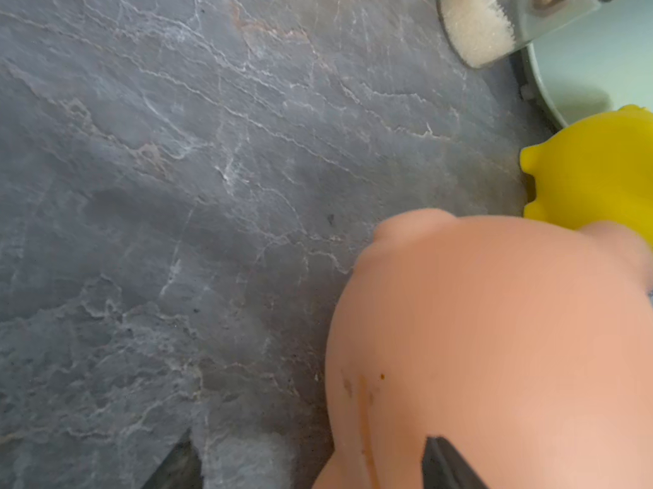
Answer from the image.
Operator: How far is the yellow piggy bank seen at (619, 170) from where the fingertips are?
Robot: 28.4 cm, roughly.
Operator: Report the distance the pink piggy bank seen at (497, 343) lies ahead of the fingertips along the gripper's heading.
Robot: Looks like 1.5 cm.
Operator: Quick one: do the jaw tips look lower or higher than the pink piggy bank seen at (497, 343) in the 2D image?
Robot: In the 2D image, the jaw tips appear lower than the pink piggy bank seen at (497, 343).
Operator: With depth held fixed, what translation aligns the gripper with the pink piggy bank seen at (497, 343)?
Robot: Correction is 4.4 cm to the right and 1.6 cm up.
